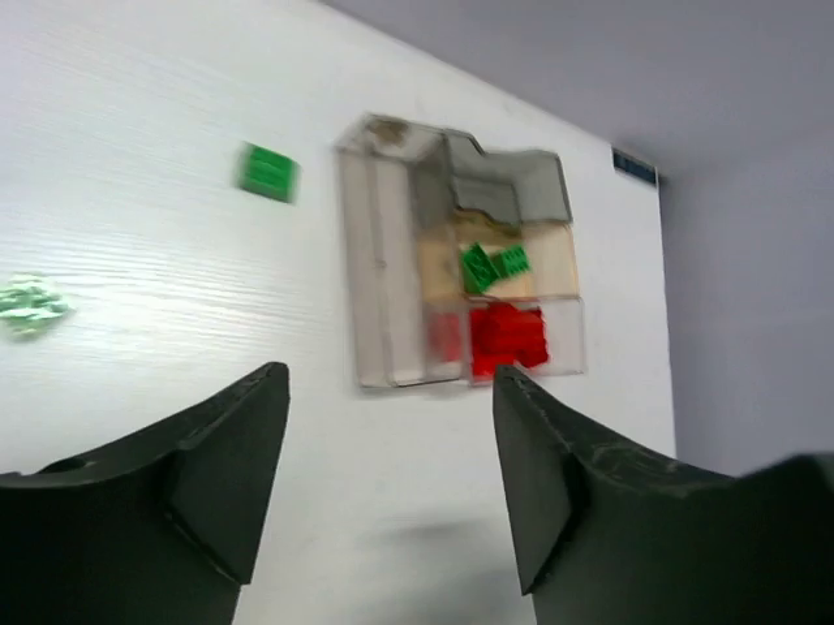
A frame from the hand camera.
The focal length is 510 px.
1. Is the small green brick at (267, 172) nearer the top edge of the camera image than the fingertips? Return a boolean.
True.
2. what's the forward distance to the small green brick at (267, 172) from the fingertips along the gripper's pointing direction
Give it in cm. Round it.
About 27 cm.
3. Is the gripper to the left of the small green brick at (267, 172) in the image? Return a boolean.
false
